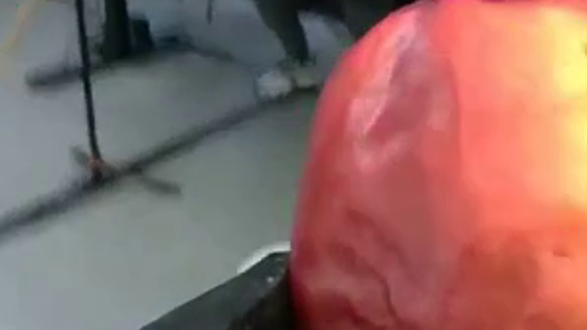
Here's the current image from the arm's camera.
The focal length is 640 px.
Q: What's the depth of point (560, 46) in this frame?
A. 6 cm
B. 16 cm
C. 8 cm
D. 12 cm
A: C
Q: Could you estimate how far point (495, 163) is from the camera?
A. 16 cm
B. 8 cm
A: B
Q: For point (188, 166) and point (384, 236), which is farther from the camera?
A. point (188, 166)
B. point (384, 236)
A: A
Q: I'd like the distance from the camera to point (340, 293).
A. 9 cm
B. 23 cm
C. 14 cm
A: A
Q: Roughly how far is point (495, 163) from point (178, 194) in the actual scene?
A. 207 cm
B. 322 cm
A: A
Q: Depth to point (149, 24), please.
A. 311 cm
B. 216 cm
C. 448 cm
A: A
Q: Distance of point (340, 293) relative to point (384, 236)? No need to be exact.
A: 1 cm
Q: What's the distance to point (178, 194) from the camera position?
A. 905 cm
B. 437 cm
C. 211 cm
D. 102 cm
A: C
